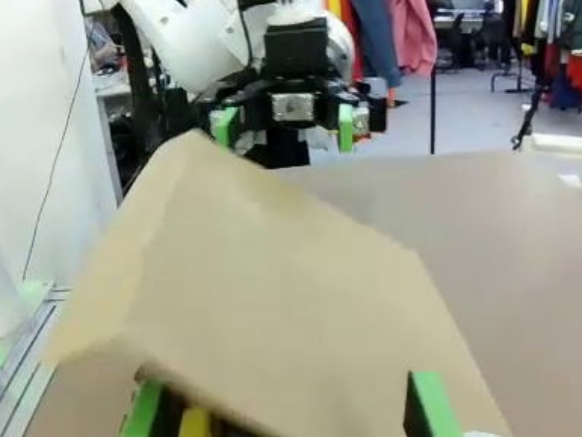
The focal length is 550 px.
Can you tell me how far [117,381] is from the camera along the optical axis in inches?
16.28

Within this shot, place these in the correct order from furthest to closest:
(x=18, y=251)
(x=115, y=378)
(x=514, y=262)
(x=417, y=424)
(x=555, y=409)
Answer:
(x=18, y=251)
(x=514, y=262)
(x=115, y=378)
(x=555, y=409)
(x=417, y=424)

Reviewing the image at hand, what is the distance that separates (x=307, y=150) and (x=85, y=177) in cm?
78.8

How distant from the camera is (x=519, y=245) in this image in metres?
0.555

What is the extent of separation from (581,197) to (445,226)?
0.212 m

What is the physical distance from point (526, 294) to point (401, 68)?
1.569m

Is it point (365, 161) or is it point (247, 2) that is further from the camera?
point (365, 161)

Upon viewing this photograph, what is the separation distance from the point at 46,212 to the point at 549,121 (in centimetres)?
370.7

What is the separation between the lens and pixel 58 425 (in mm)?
367

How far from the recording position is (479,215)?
2.081ft

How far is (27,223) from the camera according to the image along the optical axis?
173.2 centimetres

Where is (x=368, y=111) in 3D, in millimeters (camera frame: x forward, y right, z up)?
(393, 56, 78)

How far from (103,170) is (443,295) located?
5.626 feet

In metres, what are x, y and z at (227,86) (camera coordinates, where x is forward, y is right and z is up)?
(0.491, -0.058, 0.121)

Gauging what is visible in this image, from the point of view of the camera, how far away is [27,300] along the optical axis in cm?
77.2

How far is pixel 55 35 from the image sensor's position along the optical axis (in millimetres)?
1565

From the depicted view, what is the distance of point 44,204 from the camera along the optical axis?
5.727 ft

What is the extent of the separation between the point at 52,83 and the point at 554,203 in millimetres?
1523

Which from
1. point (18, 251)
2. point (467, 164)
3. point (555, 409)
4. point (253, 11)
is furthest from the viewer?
point (18, 251)

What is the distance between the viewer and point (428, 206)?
667mm

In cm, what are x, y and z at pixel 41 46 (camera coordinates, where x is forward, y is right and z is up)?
(156.1, -78.7, 55.3)

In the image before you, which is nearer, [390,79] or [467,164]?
[467,164]

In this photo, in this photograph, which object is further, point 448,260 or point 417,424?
point 448,260
